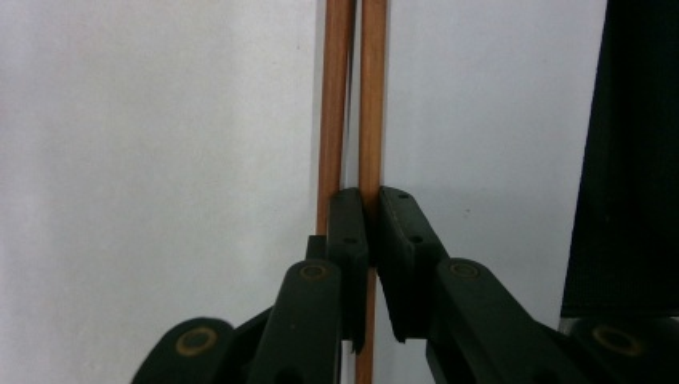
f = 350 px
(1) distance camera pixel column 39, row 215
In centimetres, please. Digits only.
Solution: 11
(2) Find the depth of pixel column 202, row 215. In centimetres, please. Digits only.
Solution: 11
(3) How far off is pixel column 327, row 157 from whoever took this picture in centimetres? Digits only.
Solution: 10
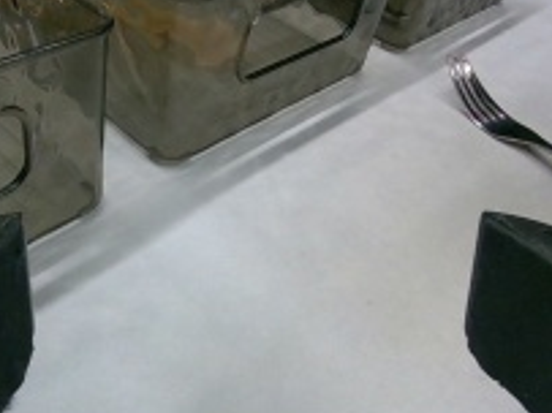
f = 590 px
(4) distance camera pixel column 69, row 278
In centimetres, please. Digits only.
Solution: 20
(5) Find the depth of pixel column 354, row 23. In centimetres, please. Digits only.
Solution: 30
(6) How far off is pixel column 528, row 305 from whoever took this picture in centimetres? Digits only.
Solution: 9
